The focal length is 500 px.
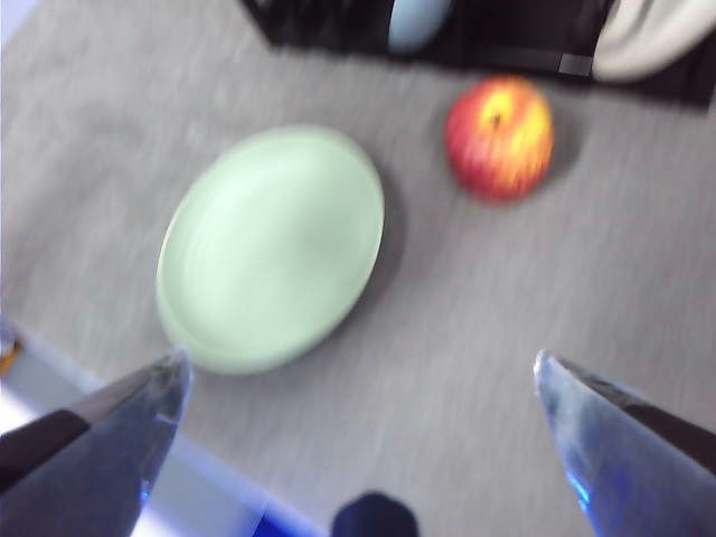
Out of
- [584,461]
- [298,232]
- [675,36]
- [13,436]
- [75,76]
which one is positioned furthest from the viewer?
[75,76]

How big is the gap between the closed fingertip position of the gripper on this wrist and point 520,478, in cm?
21.2

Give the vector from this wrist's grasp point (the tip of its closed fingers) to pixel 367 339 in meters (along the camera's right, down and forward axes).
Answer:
(0.001, 0.027, 0.233)

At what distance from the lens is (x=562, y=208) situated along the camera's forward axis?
13.94 inches

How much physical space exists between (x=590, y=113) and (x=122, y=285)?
425mm

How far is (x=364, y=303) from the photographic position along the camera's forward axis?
379 millimetres

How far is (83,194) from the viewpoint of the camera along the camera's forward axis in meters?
0.545

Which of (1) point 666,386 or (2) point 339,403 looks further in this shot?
(2) point 339,403

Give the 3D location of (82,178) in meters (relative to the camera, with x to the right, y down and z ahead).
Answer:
(-0.312, -0.097, 0.555)

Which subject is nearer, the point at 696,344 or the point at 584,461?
the point at 584,461

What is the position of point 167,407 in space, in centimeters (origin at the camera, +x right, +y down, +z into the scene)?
(-4.5, 3.2, 11.4)

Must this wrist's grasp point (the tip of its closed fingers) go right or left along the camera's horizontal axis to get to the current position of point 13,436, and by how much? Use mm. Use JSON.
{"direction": "left", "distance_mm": 59}

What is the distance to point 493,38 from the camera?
420mm

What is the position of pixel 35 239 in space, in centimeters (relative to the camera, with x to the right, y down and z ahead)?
(-35.4, -2.9, 54.1)

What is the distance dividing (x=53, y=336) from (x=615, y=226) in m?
0.489

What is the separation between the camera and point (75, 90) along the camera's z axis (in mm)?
631

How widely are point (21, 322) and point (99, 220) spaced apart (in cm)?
12.3

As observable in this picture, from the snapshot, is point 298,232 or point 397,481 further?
point 298,232

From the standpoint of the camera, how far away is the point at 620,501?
0.324 ft

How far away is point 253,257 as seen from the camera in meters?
0.432

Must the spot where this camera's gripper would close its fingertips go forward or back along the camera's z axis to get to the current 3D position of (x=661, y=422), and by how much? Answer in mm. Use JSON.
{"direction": "back", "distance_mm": 38}

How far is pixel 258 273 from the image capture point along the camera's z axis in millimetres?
423

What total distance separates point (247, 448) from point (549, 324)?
8.95 inches

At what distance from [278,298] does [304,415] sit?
9.7 cm

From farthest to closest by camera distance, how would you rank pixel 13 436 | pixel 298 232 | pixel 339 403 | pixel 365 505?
pixel 298 232
pixel 339 403
pixel 365 505
pixel 13 436

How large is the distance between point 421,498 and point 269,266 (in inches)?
8.44

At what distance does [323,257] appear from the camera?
40.7cm
